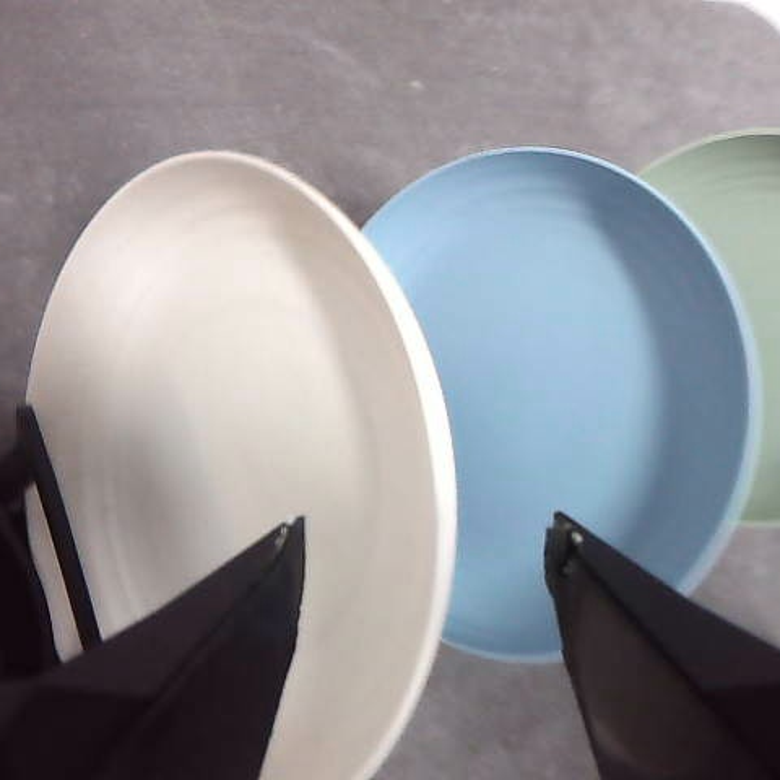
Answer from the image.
Q: Which way is the blue plate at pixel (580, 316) from the fingertips, left or right, and how far?
(1) right 6.2 cm
(2) left 6.2 cm
A: 1
Q: How much approach distance remains between the fingertips and the blue plate?
(1) 36.8 cm
(2) 17.9 cm
A: 2
